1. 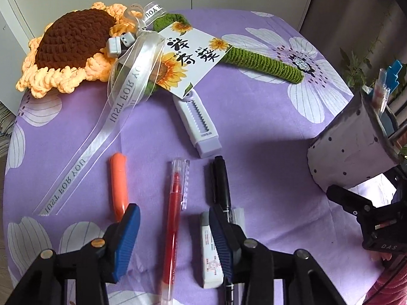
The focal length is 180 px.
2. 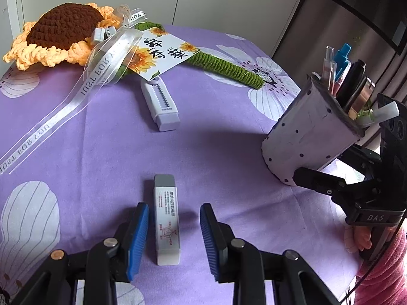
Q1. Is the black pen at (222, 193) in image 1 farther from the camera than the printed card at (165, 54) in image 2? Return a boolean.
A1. False

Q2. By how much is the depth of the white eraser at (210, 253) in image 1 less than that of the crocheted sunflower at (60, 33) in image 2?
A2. 35 mm

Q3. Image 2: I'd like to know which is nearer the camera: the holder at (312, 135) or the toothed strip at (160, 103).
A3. The holder

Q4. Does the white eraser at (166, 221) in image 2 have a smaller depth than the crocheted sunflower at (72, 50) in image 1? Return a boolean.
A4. True

